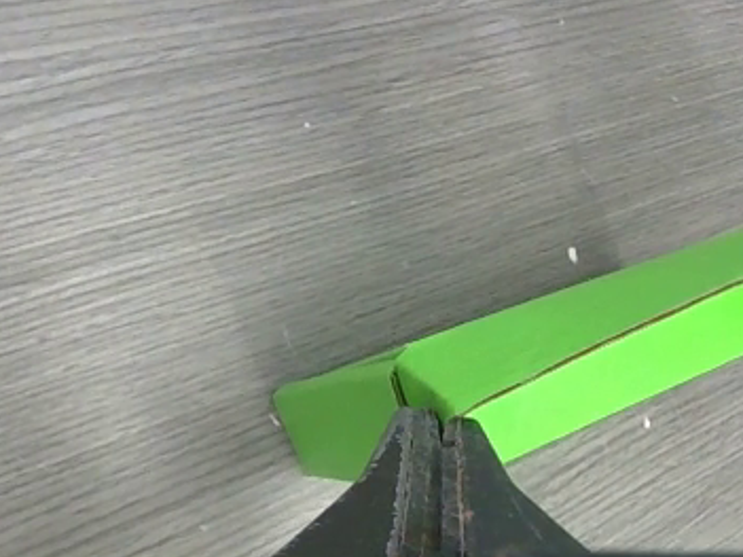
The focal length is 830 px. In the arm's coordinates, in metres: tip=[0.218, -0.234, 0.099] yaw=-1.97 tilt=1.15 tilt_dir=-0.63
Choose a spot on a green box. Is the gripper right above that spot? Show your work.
Green box: at (562, 361)
Spot straight below the gripper: (325, 459)
Error right in the picture: about 0.019 m
Error up in the picture: about 0.014 m
Picture right, in the arm's axes = (cos(yaw), sin(yaw)) = (cos(-1.97), sin(-1.97)) = (-0.389, -0.921)
Picture up, in the arm's axes = (-sin(yaw), cos(yaw)) = (0.921, -0.389)
Move = error right * picture right + error up * picture up = 0.019 * (-0.389, -0.921) + 0.014 * (0.921, -0.389) = (0.006, -0.023) m
Goal = tip + move = (0.218, -0.234) + (0.006, -0.023) = (0.224, -0.257) m
Length of the move = sqrt(0.006^2 + (-0.023)^2) = 0.024 m
Lined up (within 0.02 m)? 0.024 >= 0.02, so no
